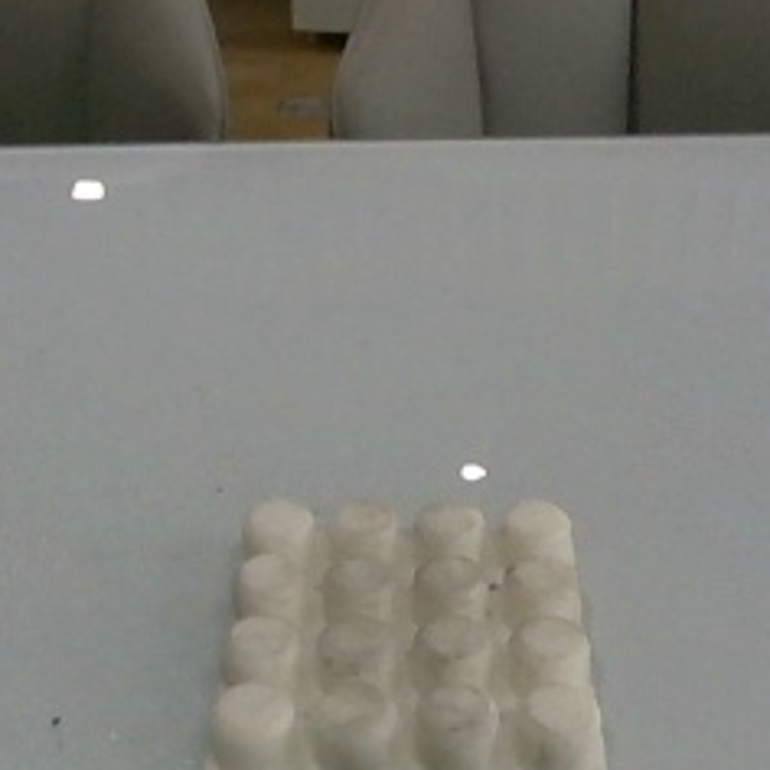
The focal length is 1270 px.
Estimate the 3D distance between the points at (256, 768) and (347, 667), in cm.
4.4
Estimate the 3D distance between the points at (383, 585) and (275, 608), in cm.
4.0
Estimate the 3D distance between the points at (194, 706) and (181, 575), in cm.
7.8
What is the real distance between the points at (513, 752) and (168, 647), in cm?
13.8
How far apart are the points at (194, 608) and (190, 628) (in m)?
0.008
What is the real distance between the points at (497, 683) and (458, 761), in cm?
3.5
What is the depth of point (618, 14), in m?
0.987
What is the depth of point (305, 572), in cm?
45.9
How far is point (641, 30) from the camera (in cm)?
100.4
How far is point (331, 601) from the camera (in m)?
0.451
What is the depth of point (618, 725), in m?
0.419
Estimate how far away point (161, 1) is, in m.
0.953
